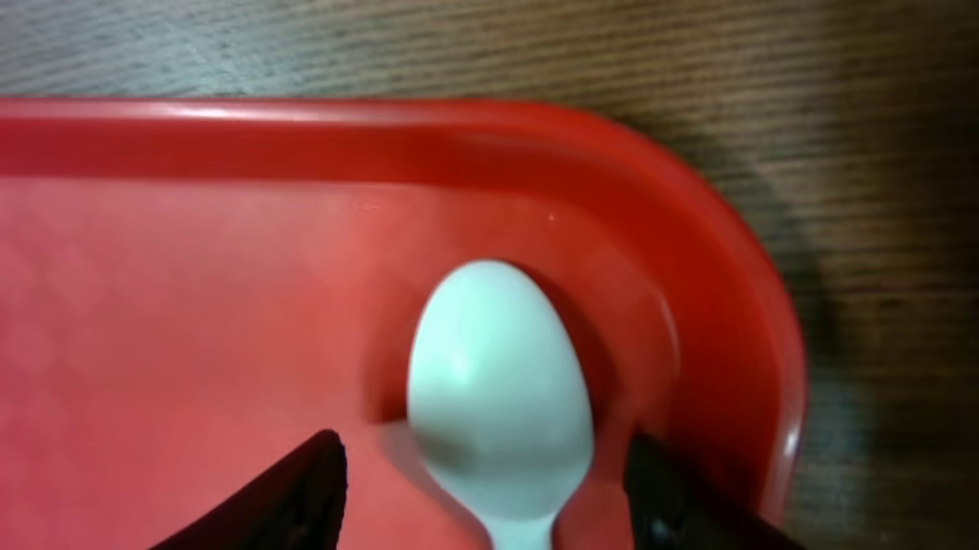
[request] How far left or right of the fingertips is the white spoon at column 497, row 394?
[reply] 0.1 in right
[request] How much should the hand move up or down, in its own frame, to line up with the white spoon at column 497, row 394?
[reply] 0.6 in up
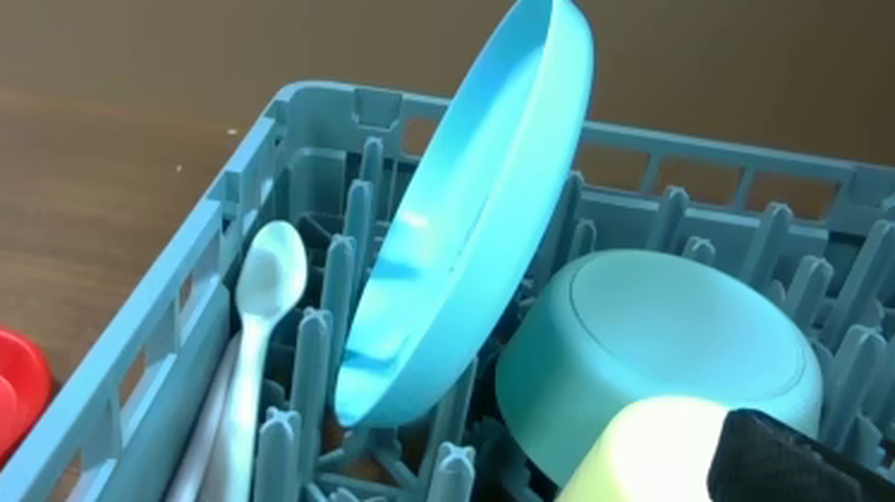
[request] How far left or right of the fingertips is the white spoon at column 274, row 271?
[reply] 1.4 in left
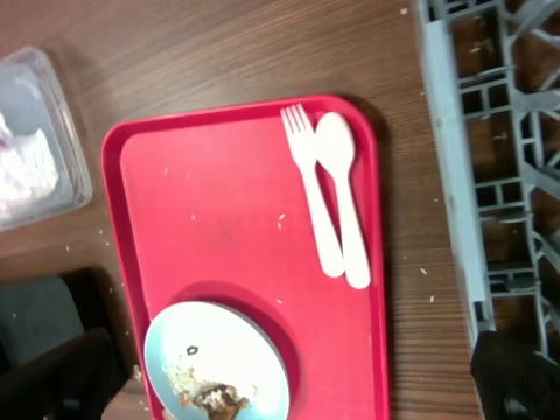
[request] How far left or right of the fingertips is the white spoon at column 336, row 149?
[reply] 1.4 in right
